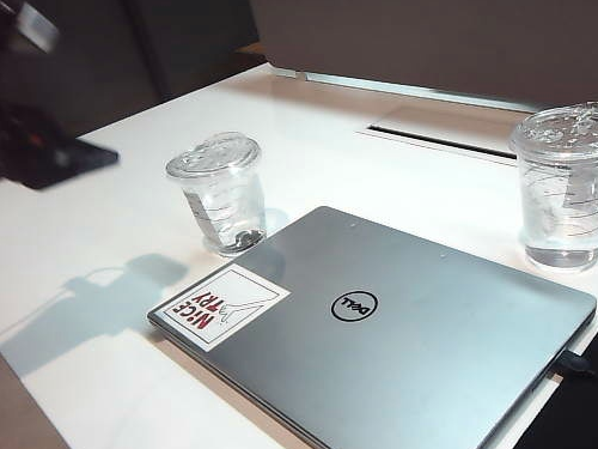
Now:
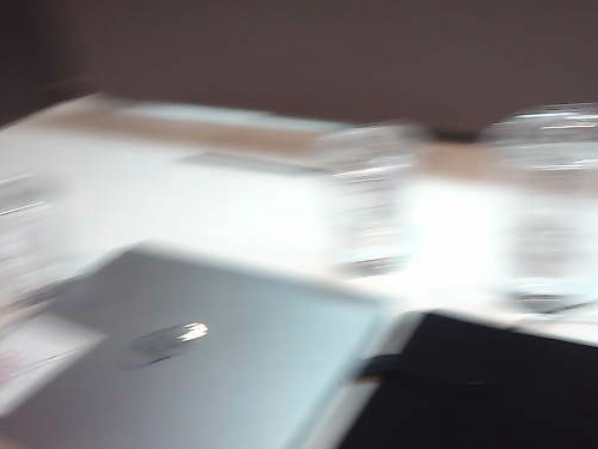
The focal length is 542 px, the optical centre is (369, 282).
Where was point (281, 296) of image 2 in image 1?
[462, 276]
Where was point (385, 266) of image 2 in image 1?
[575, 259]
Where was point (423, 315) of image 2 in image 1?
out of view
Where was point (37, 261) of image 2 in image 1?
[236, 214]
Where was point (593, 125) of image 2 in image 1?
out of view
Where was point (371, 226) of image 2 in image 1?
[569, 215]
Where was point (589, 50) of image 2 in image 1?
out of view
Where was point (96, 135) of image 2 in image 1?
[280, 101]
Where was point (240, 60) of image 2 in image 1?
[429, 33]
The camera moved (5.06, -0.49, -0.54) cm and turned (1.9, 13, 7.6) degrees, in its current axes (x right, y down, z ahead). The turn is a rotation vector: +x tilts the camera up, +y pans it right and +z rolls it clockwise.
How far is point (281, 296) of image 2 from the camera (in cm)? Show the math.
In image 1: (462, 276)
Lens distortion: small
Corrected for the turn = (462, 276) rotated by (-1.9, -13, -7.6) degrees = (338, 290)
Parallax in x = 338 - 281 = 57 px
Pixels from centre = 338 - 369 = -31 px
Depth = (focal length * move right - pixels from centre * move ahead) / parallax = (542 * 5.06 - (-31) * (-0.54)) / 57 = (2742.52 - 16.74) / 57 = 2725.78 / 57 = 47.8 cm
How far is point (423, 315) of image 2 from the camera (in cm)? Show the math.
In image 1: out of view, so can't triangulate
Depth by eye ≈ 46.6 cm
